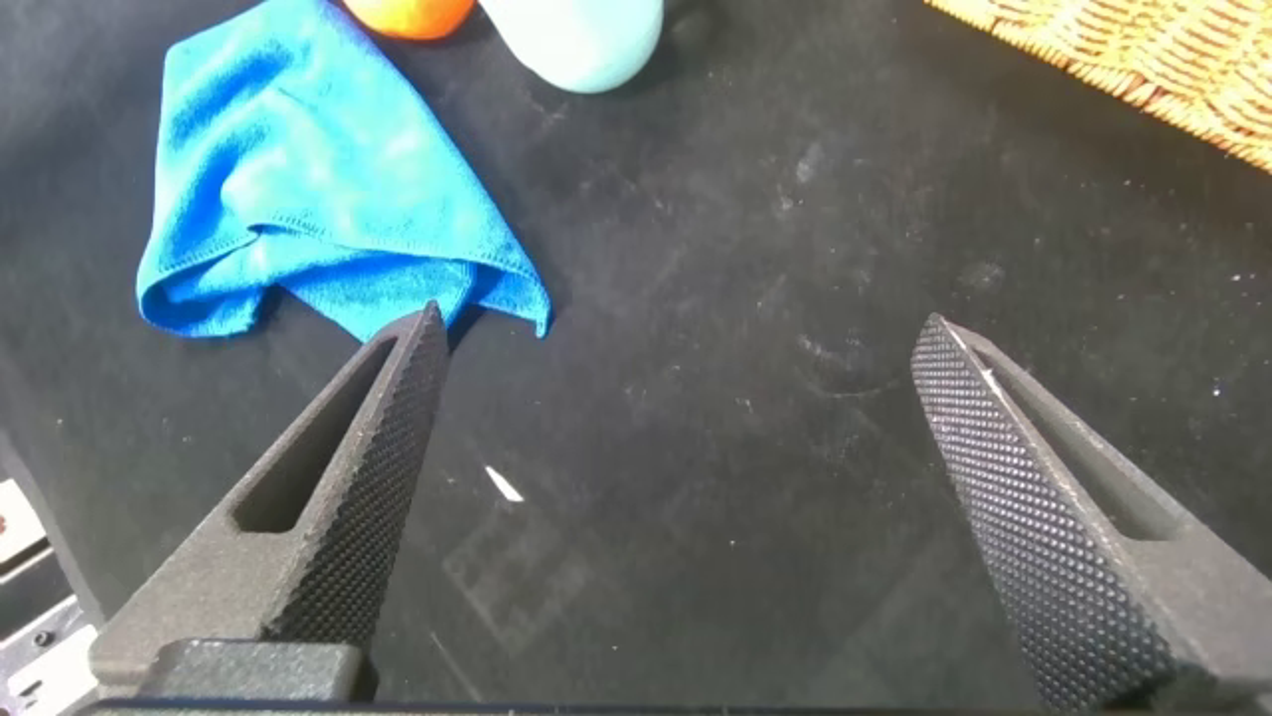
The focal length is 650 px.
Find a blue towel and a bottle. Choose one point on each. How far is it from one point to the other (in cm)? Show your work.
Blue towel: at (320, 195), depth ≈ 28.5 cm
Bottle: at (585, 40), depth ≈ 26.0 cm
Difference in the image plane ≈ 13.2 cm
Depth difference = 28.5 − 26.0 = 2.5 cm
Distance = √(difference in the image plane² + depth difference²) = √(13.2² + 2.5²) = 13.4 cm
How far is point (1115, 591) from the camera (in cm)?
6.8
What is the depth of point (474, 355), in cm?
28.6
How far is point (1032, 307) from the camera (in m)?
0.231
